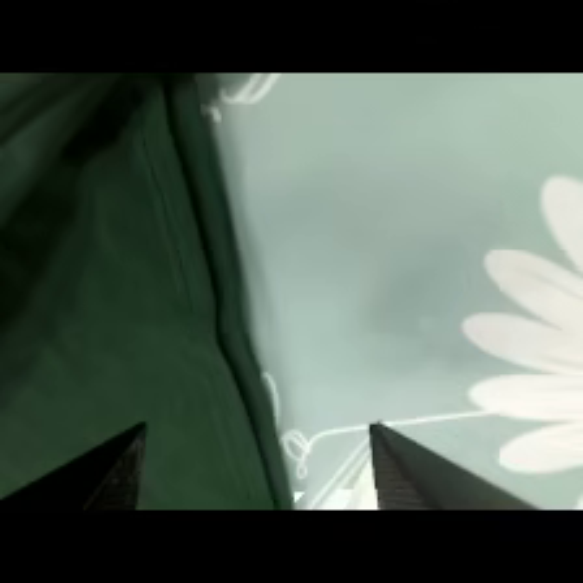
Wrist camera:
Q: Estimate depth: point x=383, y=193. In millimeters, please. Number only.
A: 177
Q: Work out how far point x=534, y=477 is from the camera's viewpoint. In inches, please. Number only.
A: 7.4
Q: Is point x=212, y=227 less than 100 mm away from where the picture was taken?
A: No
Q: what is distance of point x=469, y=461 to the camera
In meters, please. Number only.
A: 0.197
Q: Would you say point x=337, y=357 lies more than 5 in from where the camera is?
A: Yes
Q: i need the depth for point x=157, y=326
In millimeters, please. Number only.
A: 241
